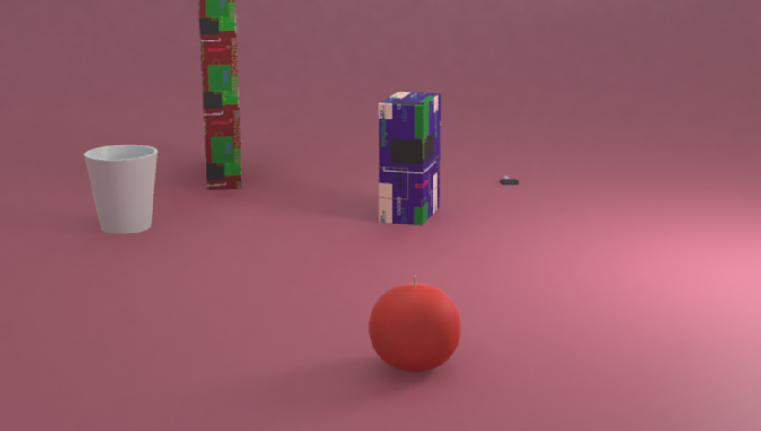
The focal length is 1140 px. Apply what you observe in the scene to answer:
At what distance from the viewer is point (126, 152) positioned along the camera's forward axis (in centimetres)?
150.1

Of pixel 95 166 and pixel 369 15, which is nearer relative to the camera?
pixel 95 166

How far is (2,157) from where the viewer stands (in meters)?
1.887

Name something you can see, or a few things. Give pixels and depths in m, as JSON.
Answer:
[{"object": "cup", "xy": [123, 186], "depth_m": 1.430}]

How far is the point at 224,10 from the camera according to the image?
1605 millimetres

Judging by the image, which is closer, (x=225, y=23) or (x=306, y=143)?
(x=225, y=23)

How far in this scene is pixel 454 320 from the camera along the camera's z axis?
100.6 centimetres

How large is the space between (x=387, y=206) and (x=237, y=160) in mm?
286

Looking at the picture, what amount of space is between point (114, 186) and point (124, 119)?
810mm

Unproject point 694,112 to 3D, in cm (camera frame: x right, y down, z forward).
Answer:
(62.4, -20.4, 226.8)

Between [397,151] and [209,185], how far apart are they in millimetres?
338

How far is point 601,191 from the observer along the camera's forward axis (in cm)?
165.9

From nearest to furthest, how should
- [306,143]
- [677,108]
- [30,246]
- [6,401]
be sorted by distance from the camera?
[6,401], [30,246], [306,143], [677,108]

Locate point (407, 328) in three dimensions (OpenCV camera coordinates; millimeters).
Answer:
(24, 98, 988)

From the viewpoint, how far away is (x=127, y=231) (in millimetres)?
1454

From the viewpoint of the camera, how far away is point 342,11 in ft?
14.225

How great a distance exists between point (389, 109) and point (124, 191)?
1.149 ft

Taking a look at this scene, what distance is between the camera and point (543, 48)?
3235mm
